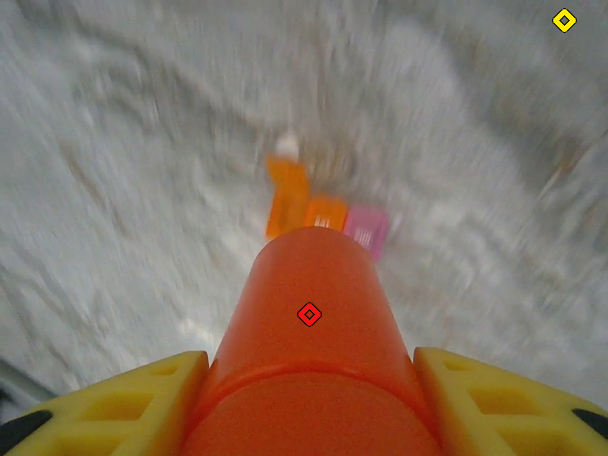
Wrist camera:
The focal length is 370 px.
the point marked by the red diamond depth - 83 millimetres
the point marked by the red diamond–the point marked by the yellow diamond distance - 299 millimetres
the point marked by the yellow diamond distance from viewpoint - 257 millimetres
